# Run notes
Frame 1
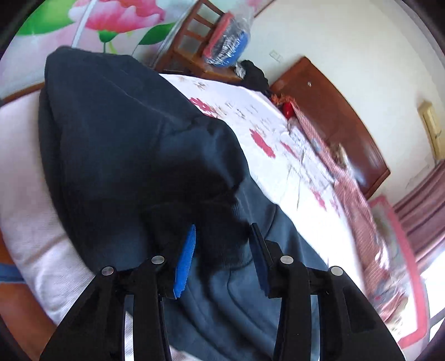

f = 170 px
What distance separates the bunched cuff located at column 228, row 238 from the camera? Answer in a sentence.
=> The bunched cuff located at column 228, row 238 appears at a camera distance of 132 millimetres.
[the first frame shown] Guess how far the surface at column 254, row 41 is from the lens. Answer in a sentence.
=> The picture puts the surface at column 254, row 41 at a depth of 1455 millimetres.
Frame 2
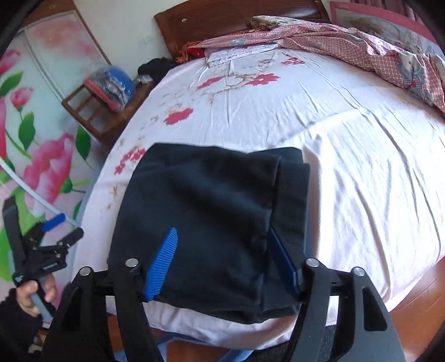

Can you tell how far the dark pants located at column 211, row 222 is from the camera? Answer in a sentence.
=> From the lens, the dark pants located at column 211, row 222 are about 179 millimetres away.
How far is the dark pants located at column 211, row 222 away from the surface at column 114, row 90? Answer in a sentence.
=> From the dark pants located at column 211, row 222 to the surface at column 114, row 90 it is 1378 millimetres.
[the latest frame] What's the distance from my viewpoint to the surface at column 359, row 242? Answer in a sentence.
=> Looking through the camera, the surface at column 359, row 242 is about 159 millimetres away.
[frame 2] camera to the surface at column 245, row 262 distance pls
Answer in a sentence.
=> Looking through the camera, the surface at column 245, row 262 is about 146 millimetres away.
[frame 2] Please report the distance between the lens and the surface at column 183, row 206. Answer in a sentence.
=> The surface at column 183, row 206 has a depth from the camera of 202 millimetres.
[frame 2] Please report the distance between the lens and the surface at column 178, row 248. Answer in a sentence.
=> Along the camera's viewing axis, the surface at column 178, row 248 is 176 millimetres out.
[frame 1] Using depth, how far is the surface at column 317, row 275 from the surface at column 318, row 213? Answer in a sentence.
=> The distance of the surface at column 317, row 275 from the surface at column 318, row 213 is about 483 millimetres.
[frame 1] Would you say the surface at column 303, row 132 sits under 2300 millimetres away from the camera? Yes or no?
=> yes
